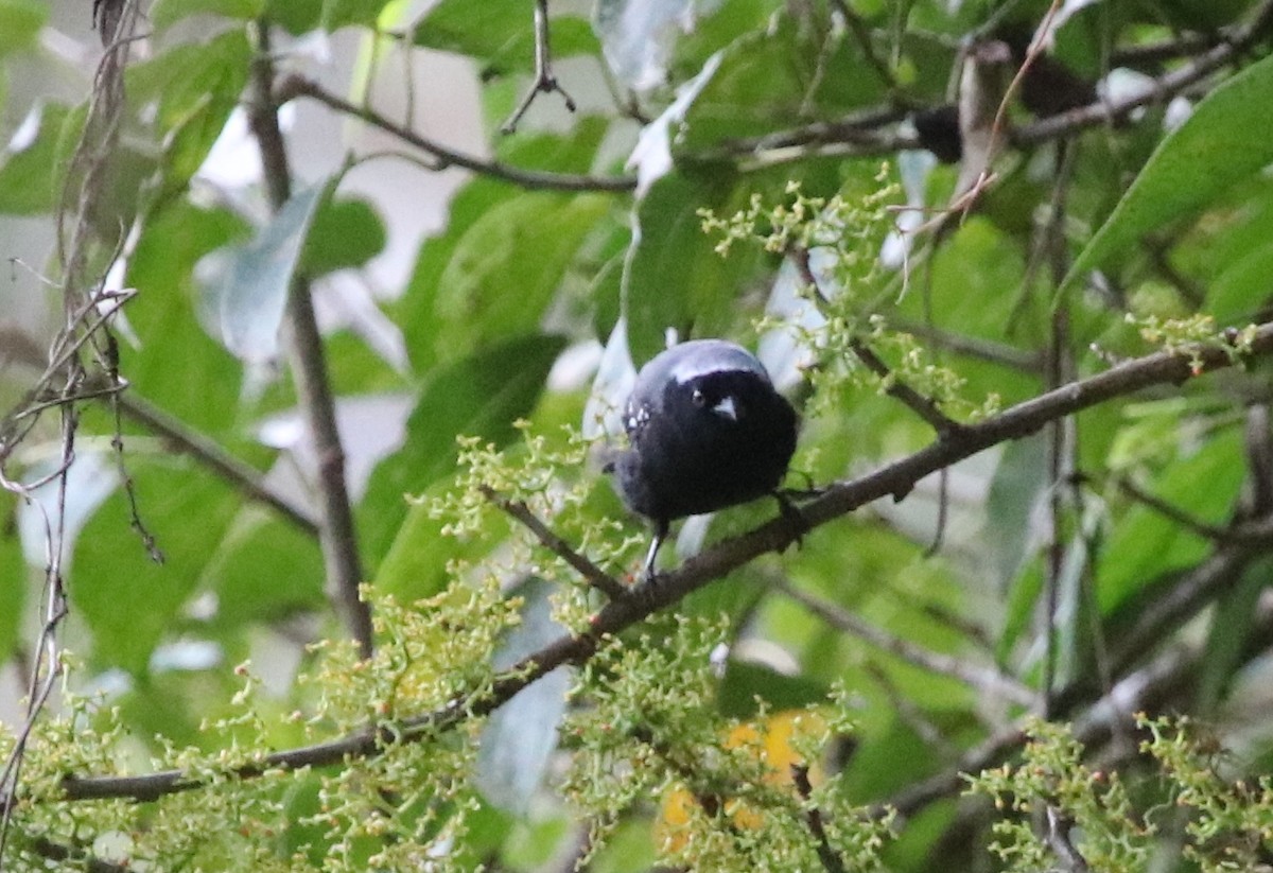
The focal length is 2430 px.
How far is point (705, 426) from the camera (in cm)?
66.4
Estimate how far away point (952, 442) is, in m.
0.622
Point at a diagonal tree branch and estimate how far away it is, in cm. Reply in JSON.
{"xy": [447, 152], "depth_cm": 76.9}
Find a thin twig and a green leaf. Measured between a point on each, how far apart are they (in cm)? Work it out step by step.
Thin twig: pixel (310, 371), depth ≈ 84.6 cm
Green leaf: pixel (447, 419), depth ≈ 82.4 cm
Offset across the image ≈ 5.2 cm
Depth offset = 84.6 − 82.4 = 2.2 cm
Distance = √(offset across the image² + depth offset²) = √(5.2² + 2.2²) = 5.6 cm
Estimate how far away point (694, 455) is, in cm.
67.0
